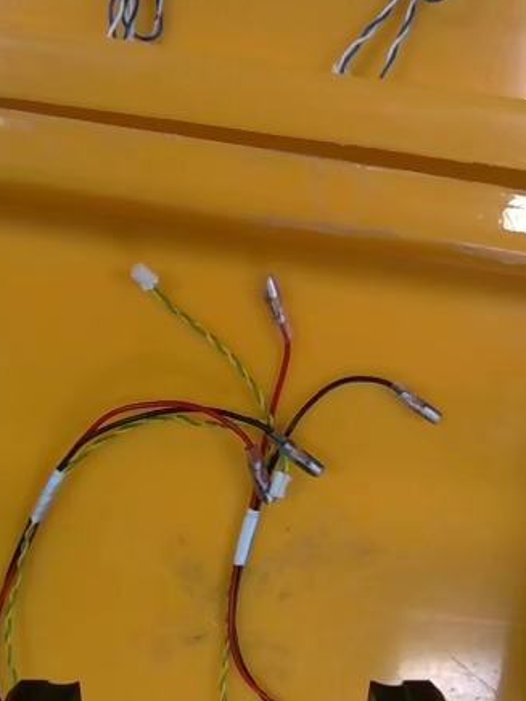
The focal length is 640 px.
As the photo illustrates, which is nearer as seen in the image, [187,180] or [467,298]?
[187,180]

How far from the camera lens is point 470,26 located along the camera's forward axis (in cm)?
20.6

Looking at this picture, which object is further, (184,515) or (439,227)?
(184,515)

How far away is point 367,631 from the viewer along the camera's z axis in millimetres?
248

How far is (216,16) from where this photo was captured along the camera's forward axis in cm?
20.0

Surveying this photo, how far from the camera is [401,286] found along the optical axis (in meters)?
0.222

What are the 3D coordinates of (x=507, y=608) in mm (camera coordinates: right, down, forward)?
(97, 103, 251)

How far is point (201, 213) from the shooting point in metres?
0.153

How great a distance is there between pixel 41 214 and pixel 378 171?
115 millimetres

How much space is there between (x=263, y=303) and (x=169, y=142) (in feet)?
0.271

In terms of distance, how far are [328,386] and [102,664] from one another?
0.143 meters

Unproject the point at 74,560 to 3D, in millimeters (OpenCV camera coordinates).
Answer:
(-71, 80, 232)

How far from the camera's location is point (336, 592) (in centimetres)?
24.4

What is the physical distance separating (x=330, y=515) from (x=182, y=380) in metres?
0.076

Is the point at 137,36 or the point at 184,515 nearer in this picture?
the point at 137,36

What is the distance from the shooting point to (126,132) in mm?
145

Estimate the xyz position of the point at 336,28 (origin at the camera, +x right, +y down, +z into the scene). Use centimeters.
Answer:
(2.3, -9.9, 20.3)

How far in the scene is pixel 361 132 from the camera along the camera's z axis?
0.488 ft

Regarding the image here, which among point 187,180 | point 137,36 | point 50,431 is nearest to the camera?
point 187,180

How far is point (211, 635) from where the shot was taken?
243mm

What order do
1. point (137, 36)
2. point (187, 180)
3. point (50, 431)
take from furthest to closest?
1. point (50, 431)
2. point (137, 36)
3. point (187, 180)

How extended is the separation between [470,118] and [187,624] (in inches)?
7.86

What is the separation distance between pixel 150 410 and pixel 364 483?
8.3 cm
